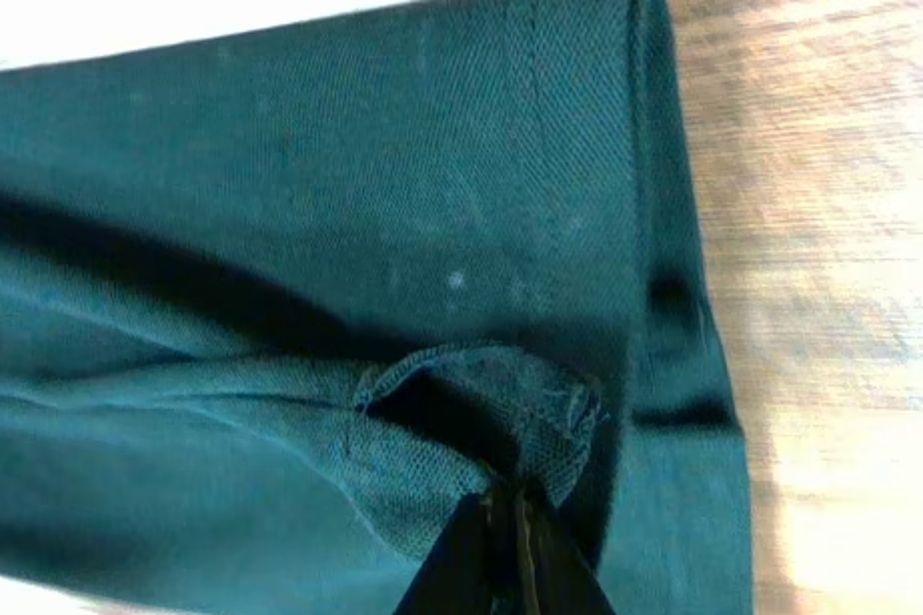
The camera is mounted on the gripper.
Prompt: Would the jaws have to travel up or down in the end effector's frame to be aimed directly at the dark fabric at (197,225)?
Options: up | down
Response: up

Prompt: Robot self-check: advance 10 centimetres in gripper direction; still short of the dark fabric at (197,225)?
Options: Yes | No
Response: No

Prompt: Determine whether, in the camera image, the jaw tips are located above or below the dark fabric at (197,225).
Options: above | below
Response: below

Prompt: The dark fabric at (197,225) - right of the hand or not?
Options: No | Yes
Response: No

